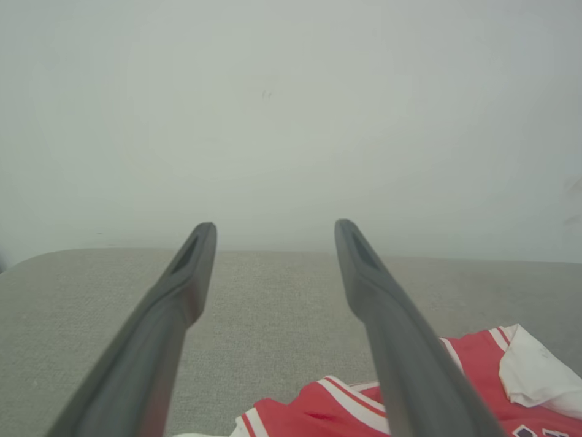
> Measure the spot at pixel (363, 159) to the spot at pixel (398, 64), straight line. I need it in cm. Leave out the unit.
19.1
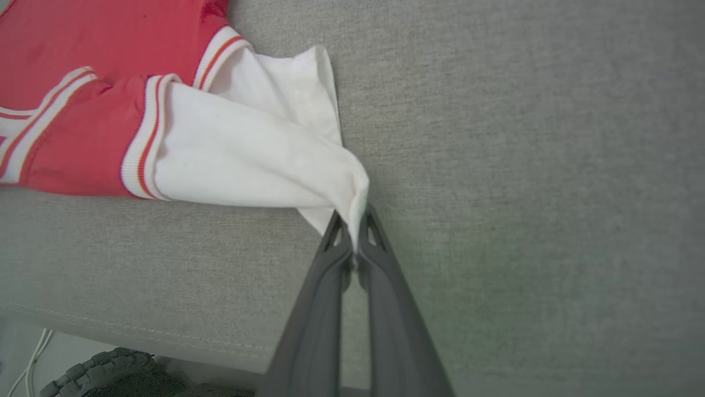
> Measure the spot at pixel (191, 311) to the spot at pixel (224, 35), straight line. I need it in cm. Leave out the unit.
15.8
